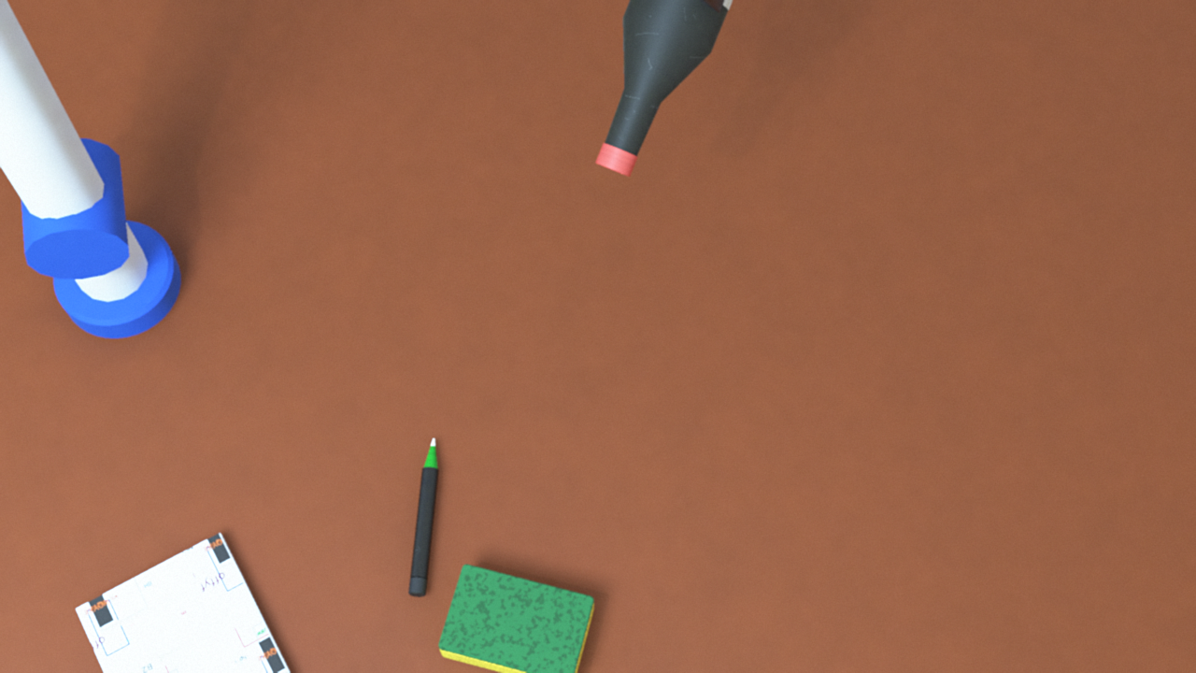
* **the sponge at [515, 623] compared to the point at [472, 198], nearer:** The sponge at [515, 623].
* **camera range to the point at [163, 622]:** 1.25 m.
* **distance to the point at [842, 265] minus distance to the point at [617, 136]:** 0.23 m.
